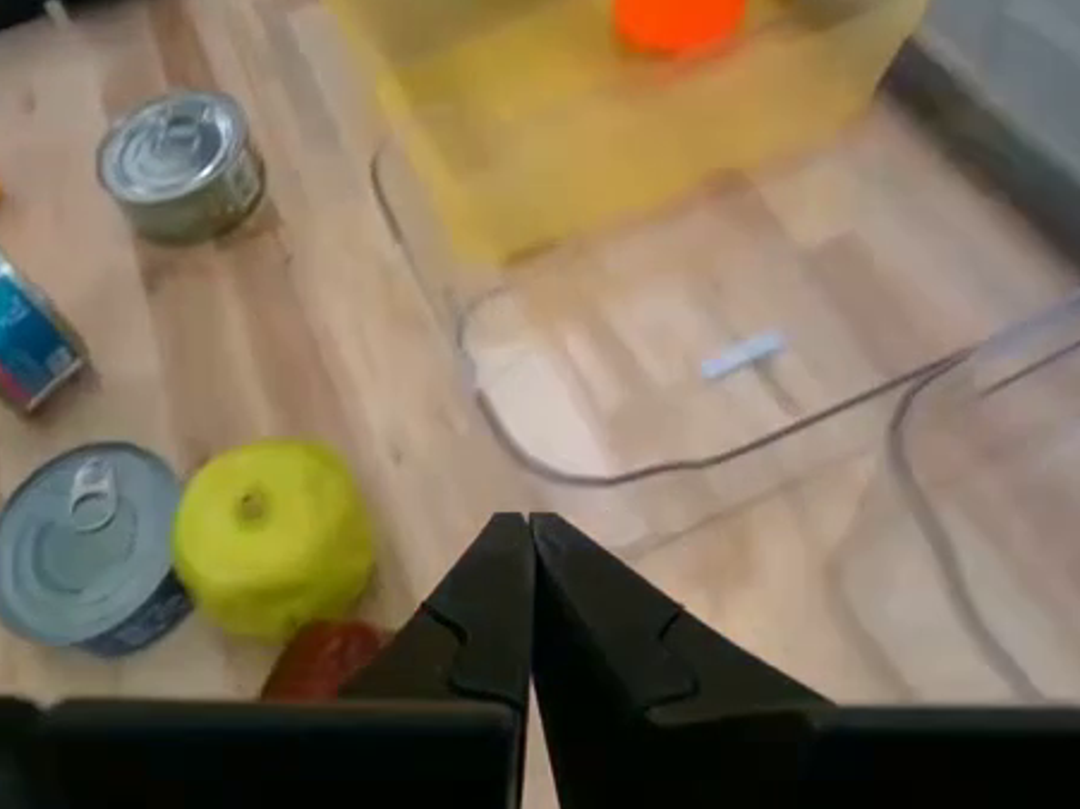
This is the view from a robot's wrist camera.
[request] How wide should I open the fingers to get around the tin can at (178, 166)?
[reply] Best guess: 75 mm.
